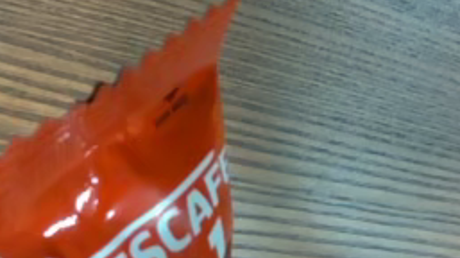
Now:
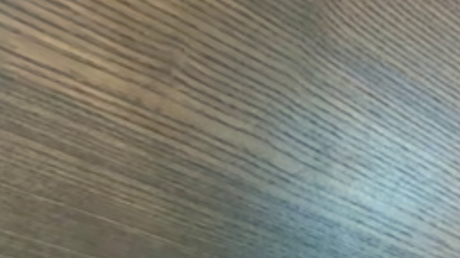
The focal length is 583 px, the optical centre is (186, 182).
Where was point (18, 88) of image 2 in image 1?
out of view
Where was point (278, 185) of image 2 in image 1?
out of view
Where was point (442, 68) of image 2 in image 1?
out of view
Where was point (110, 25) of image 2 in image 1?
out of view
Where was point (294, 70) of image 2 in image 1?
out of view
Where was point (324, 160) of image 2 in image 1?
out of view
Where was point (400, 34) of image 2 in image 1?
out of view
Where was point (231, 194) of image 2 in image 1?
out of view
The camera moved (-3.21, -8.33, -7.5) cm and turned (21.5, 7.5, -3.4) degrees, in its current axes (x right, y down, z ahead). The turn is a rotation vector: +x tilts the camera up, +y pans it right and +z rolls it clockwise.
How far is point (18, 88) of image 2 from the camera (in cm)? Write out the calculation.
In image 1: out of view, so can't triangulate
Depth by eye ≈ 17.4 cm
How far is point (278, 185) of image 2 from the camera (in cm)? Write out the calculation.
In image 1: out of view, so can't triangulate
Depth by eye ≈ 21.5 cm
